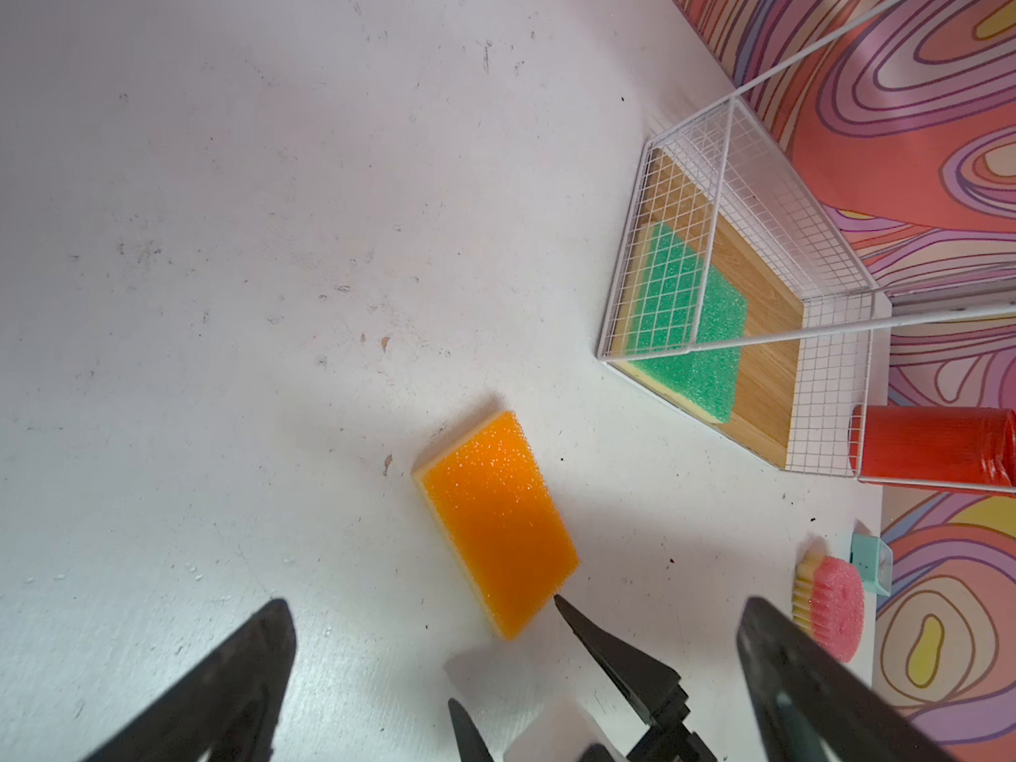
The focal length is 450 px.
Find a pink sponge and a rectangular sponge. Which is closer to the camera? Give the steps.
Pink sponge: at (827, 581), depth ≈ 49.3 cm
Rectangular sponge: at (482, 485), depth ≈ 26.9 cm
Depths: 26.9 < 49.3
Answer: rectangular sponge
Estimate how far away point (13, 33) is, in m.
0.176
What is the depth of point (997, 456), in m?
0.507
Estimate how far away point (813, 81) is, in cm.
51.7
